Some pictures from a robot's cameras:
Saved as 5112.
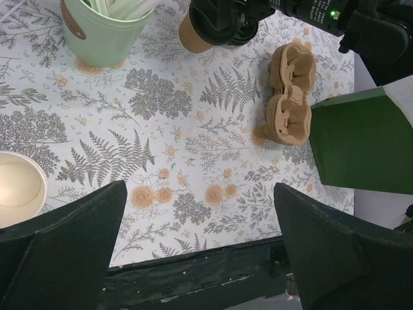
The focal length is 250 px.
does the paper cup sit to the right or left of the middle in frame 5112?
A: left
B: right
A
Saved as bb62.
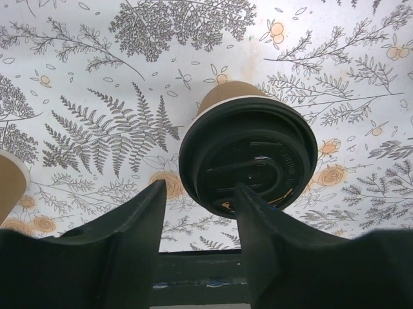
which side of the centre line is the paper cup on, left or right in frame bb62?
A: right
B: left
B
